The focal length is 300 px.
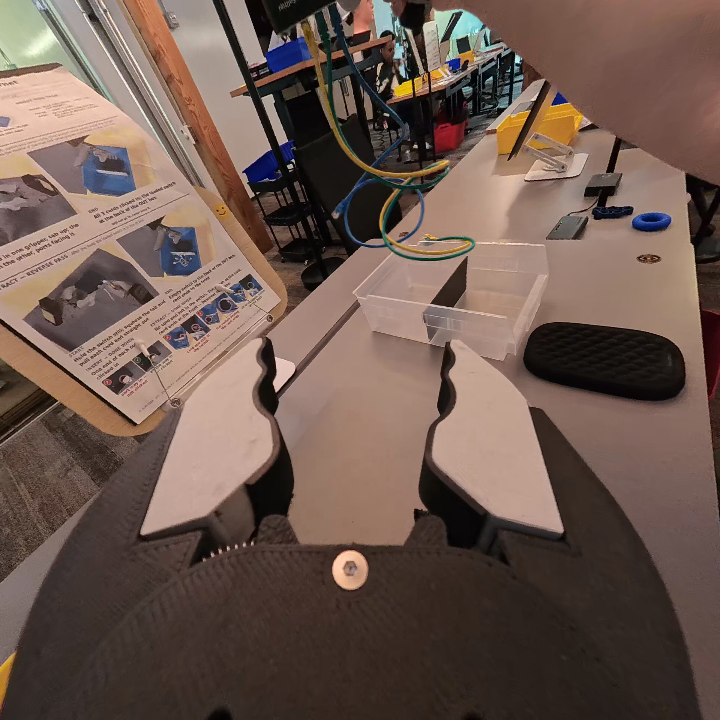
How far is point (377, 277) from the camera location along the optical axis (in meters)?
0.62

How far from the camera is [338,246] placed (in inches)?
112.24

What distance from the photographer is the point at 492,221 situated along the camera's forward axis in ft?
3.00

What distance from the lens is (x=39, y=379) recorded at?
34.1 cm

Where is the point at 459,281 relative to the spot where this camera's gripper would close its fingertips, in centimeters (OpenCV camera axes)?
(20.4, -15.3, 47.6)

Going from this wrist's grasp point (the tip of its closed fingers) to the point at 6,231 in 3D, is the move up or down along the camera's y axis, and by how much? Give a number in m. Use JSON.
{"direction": "up", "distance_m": 0.130}

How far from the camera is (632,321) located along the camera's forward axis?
49.1cm

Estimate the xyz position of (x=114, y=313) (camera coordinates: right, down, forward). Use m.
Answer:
(-0.313, -0.059, 0.385)

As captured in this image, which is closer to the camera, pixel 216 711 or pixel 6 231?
pixel 216 711

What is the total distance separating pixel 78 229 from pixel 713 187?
2998 millimetres

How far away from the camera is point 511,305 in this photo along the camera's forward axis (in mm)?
593

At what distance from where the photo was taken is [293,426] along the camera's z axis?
515 mm

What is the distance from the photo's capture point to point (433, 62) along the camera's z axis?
9.281 ft

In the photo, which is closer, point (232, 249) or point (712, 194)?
point (232, 249)

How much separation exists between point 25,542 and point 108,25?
4.72m

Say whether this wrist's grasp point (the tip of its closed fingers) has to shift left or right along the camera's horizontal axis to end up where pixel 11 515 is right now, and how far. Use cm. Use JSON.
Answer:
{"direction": "left", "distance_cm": 174.2}

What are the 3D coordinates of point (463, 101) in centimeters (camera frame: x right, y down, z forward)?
(147.0, -366.6, 428.3)

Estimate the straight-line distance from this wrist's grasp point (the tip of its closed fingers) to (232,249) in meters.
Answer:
0.44

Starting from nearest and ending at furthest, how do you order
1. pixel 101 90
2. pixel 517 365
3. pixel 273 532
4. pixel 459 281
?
pixel 273 532 < pixel 517 365 < pixel 459 281 < pixel 101 90

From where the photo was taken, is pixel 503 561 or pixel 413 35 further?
pixel 413 35

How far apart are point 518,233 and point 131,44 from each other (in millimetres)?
4891

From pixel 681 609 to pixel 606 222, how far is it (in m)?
0.83

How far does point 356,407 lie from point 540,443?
1.437ft

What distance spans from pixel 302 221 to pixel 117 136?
5.916 feet

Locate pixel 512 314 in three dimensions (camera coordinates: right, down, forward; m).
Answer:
(0.290, -0.086, 0.574)

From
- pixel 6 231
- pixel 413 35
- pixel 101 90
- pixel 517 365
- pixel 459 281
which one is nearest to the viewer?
pixel 6 231

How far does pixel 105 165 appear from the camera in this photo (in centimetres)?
38.9
